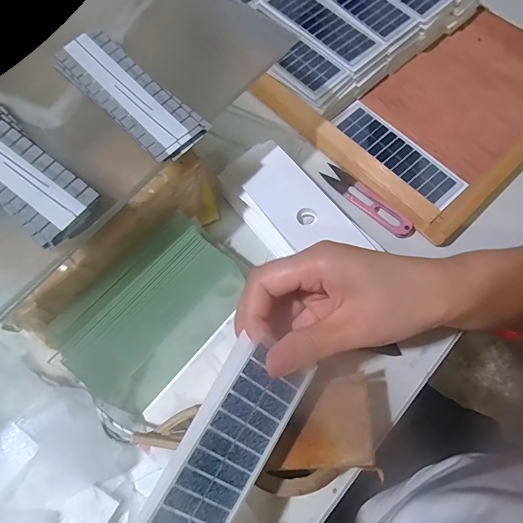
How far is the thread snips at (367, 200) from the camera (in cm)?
36.8
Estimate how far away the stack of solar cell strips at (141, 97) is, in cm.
27.3
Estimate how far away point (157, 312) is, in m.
0.284
